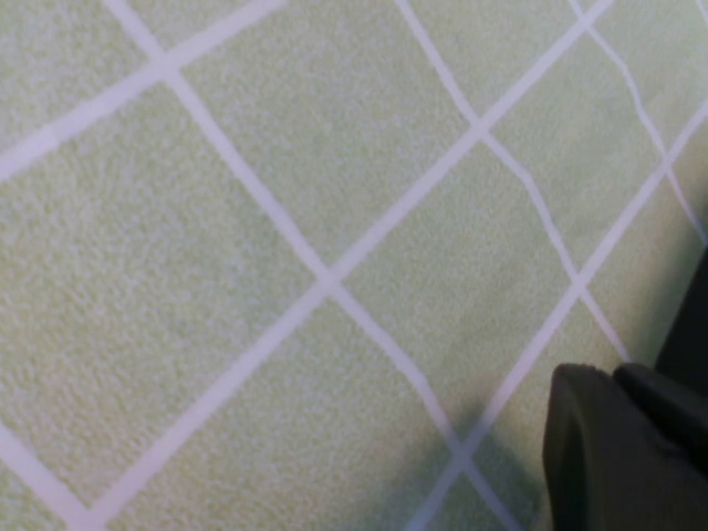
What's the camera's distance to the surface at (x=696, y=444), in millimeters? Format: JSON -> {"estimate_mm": 85}
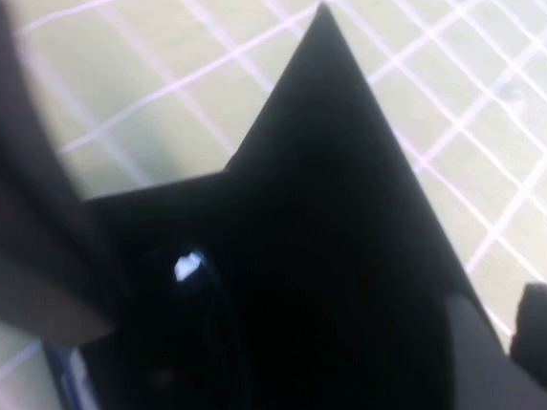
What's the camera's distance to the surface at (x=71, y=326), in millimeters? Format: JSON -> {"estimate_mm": 120}
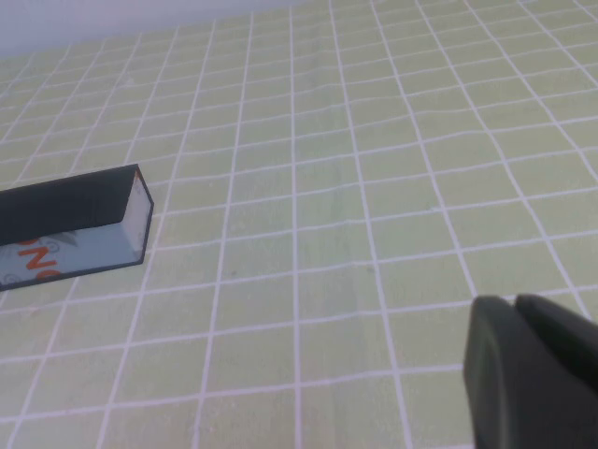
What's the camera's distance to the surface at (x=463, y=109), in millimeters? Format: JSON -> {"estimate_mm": 445}
